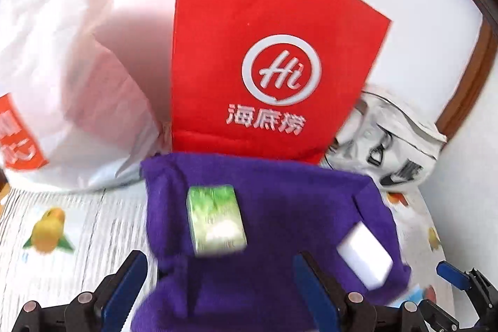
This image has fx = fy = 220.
**Camera-to-white sponge range?
(a) 10.0 cm (b) 22.9 cm (c) 15.1 cm**
b

**Camera-to-purple towel range?
(a) 16.8 cm (b) 28.4 cm**
b

**Camera-to-red paper bag seen at (275, 49) range?
(a) 16.9 cm (b) 9.8 cm**
a

**Camera-to-green tissue pack range?
(a) 12.4 cm (b) 23.4 cm (c) 6.6 cm**
b

**Camera-to-white plastic bag seen at (69, 120) range?
(a) 6.4 cm (b) 13.1 cm (c) 9.1 cm**
b

**Planning a pinch grasp: is the green tissue pack narrower than the 9.5 cm finger gap?
(a) Yes (b) No**
a

